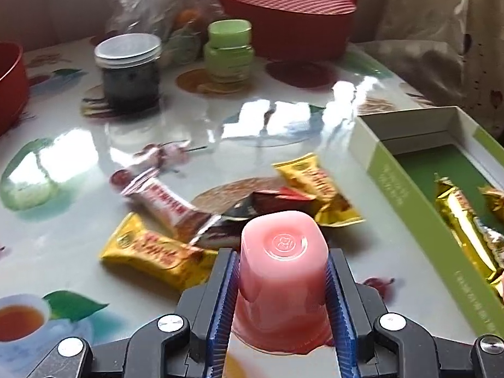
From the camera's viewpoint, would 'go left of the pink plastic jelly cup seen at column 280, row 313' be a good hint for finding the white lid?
yes

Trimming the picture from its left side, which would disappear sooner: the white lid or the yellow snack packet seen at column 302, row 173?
the white lid

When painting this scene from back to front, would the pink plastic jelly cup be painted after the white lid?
yes

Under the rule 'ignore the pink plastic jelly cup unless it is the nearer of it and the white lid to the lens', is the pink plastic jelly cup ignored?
no

